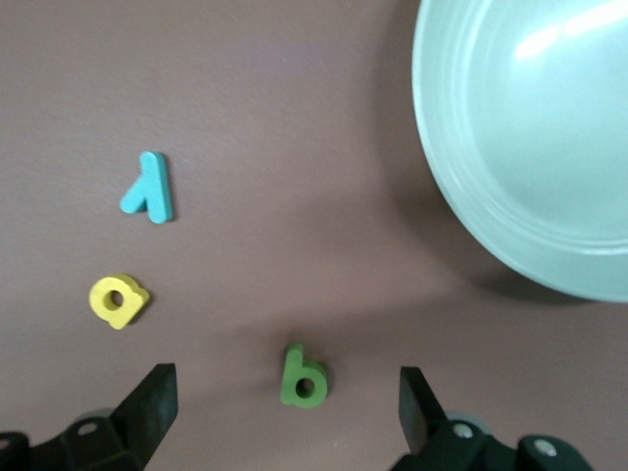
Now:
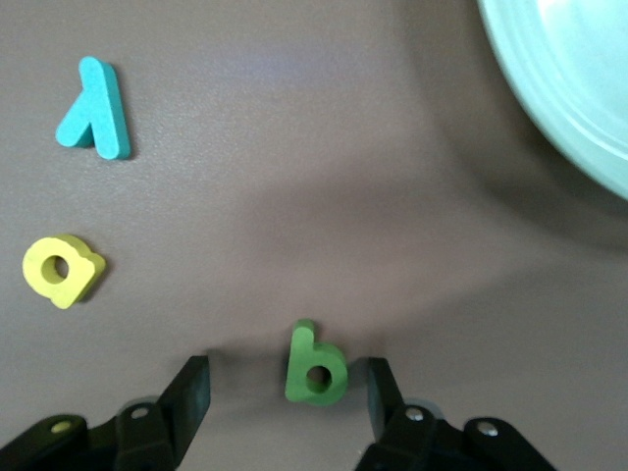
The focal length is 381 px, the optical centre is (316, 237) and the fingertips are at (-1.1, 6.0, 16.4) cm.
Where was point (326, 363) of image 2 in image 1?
[311, 376]
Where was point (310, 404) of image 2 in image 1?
[298, 406]
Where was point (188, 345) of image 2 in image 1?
[208, 359]
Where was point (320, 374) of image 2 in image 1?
[306, 384]
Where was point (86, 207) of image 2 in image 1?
[139, 256]
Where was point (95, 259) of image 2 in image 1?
[142, 293]
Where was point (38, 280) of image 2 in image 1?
[100, 307]
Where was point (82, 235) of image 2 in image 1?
[134, 276]
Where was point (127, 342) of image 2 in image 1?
[161, 355]
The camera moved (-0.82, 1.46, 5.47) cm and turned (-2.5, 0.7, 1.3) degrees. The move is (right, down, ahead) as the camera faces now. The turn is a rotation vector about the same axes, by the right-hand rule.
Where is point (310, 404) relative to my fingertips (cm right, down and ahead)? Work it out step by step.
Match in image 1: (298, 406)
Lens distortion: small
Corrected for the turn = (298, 406) rotated by (2.5, -0.7, -1.3) degrees = (297, 387)
Parallax in y = 387 - 404 = -17 px
Pixels from centre = 387 - 237 = 150 px
Depth = (focal length * move down - pixels from centre * move ahead) / parallax = (381 * 1.46 - 150 * 5.47) / (-17) = (556.26 - 820.5) / (-17) = -264.24 / (-17) = 15.5 cm
Right of the camera = (x - centre x) * depth / focal length = (310 - 316) * 15.5 / 381 = -0.2 cm
Down from the camera = (y - centre y) * depth / focal length = (404 - 237) * 15.5 / 381 = 6.8 cm
From the fingertips = (right, down, depth) - fingertips = (-0.2, 6.8, 15.5) - (-1.1, 6.0, 16.4) = (0.9, 0.8, -0.9) cm
Is that point where the fingertips would close? yes
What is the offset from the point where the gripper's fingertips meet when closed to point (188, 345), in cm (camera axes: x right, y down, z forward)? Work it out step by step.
Match in image 1: (208, 359)
Lens distortion: small
Corrected for the turn = (208, 359) rotated by (2.5, -0.7, -1.3) degrees = (207, 344)
Parallax in x = 207 - 188 = 19 px
Pixels from centre = 207 - 316 = -109 px
Depth = (focal length * move right - pixels from centre * move ahead) / parallax = (381 * (-0.82) - (-109) * 5.47) / 19 = (-312.42 - (-596.23)) / 19 = 283.81 / 19 = 14.9 cm
Right of the camera = (x - centre x) * depth / focal length = (188 - 316) * 14.9 / 381 = -5.0 cm
Down from the camera = (y - centre y) * depth / focal length = (345 - 237) * 14.9 / 381 = 4.2 cm
From the fingertips = (right, down, depth) - fingertips = (-5.0, 4.2, 14.9) - (-1.1, 6.0, 16.4) = (-3.9, -1.8, -1.5) cm
Is that point where the fingertips would close? no
